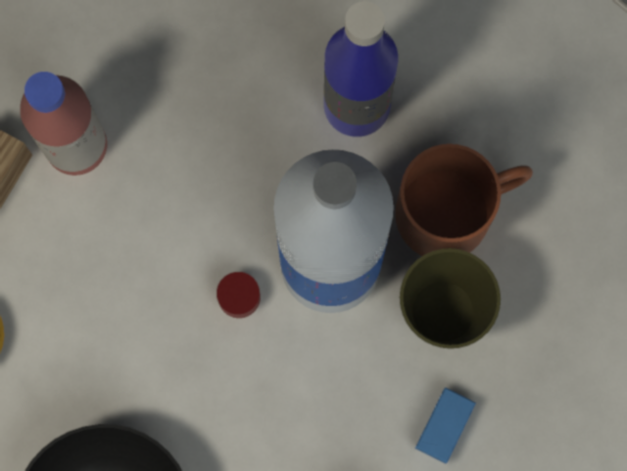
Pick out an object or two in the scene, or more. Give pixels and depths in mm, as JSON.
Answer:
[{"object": "bottle", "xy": [360, 73], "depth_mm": 1256}]

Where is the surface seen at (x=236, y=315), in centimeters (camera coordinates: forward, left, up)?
(136.5, 6.6, -6.9)

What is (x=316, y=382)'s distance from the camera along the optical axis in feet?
4.499

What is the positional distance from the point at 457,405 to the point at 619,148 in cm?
27.6

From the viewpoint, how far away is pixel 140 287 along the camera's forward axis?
138.8cm

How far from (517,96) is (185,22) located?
0.308m

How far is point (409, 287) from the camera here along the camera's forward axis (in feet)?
4.384

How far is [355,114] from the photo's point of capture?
1341 millimetres

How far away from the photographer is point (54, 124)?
127.2cm

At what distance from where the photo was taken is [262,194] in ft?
4.606

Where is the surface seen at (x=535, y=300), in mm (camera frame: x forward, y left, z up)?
(1385, -194, -57)

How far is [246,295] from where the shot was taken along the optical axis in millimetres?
1363

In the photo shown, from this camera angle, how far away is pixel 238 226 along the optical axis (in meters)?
1.398

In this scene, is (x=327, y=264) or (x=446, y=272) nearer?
(x=327, y=264)

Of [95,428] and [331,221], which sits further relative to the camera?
[95,428]

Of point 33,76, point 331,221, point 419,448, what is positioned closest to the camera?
point 331,221

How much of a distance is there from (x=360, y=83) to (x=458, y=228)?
193 millimetres

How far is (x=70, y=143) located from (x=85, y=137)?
19mm
